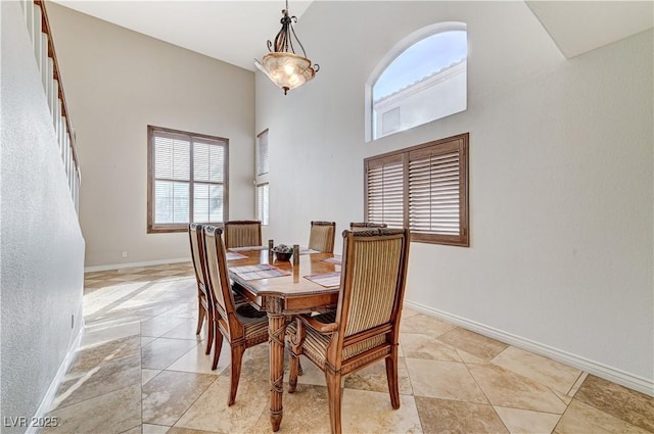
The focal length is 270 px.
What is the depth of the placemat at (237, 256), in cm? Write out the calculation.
Endpoints: (226, 257), (247, 256)
Actual size ≈ 21.0 cm
Size in the image = √((247 - 226)² + (257 - 256)²) = 21 px
Depth = focal length · actual size / size in the image = 270 · 21.0 / 21 = 270.0 cm
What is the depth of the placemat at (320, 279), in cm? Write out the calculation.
Endpoints: (304, 277), (340, 277)
Actual size ≈ 23.4 cm
Size in the image = 340 - 304 = 36 px
Depth = focal length · actual size / size in the image = 270 · 23.4 / 36 = 175.5 cm
